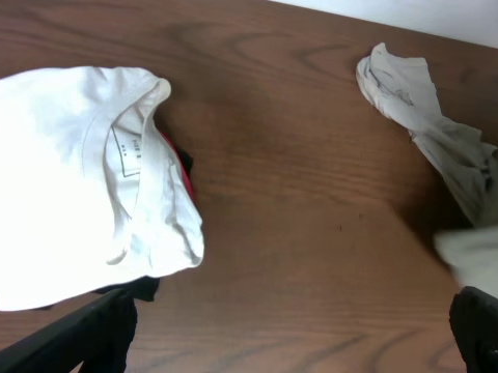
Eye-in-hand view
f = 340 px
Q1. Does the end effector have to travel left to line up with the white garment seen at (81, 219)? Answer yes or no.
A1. Yes.

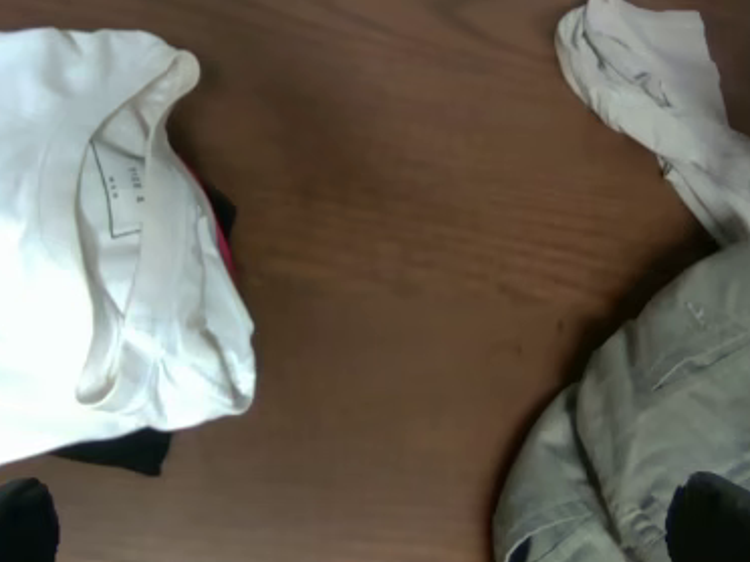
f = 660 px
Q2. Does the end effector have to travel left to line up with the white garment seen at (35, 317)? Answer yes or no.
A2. Yes.

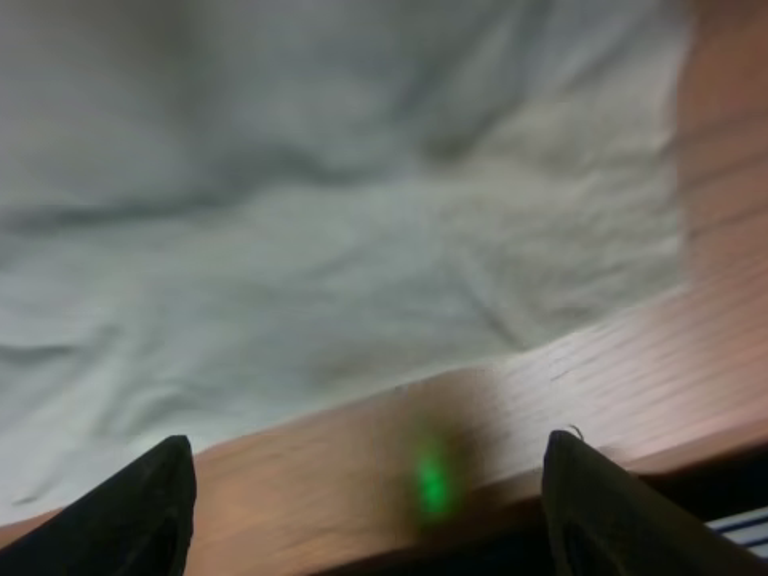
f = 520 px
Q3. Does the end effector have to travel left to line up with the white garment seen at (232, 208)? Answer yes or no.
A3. Yes.

